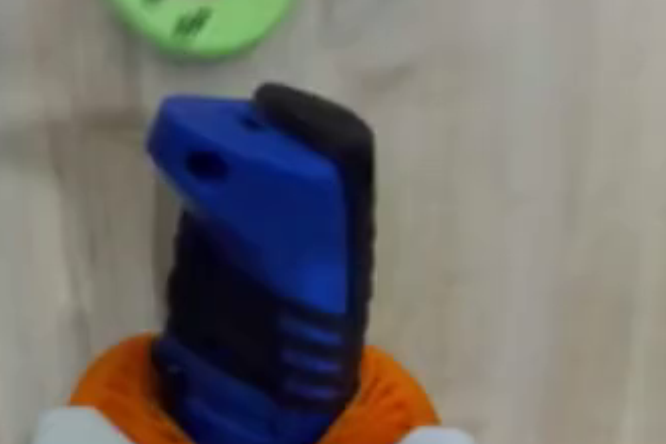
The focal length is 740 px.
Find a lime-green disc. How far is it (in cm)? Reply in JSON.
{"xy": [202, 27], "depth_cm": 32.2}
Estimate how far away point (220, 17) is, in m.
0.323
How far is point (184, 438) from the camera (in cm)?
16.2
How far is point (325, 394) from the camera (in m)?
0.166
